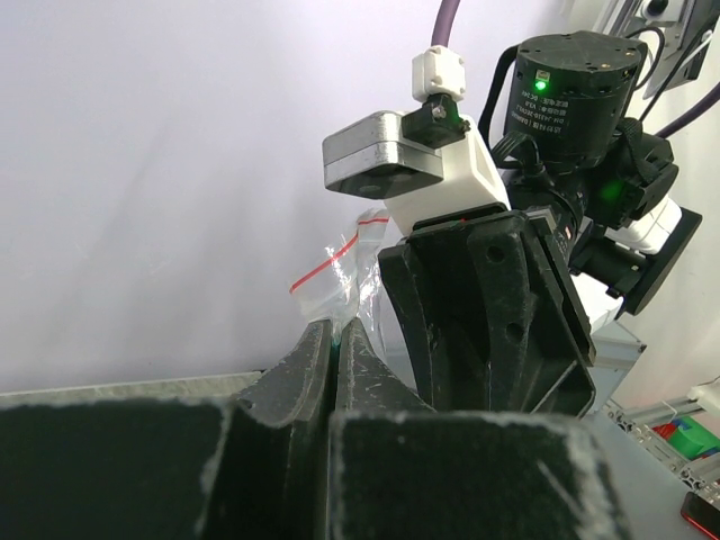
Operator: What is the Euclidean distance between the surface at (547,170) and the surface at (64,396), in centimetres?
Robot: Approximately 54.5 cm.
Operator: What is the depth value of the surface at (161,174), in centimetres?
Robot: Approximately 47.2 cm.
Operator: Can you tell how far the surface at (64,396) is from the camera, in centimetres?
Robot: Approximately 49.7 cm.
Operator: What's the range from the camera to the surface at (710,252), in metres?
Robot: Approximately 1.474 m.
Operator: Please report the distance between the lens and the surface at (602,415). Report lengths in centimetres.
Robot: Approximately 79.4 cm.
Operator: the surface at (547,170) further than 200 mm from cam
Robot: Yes.
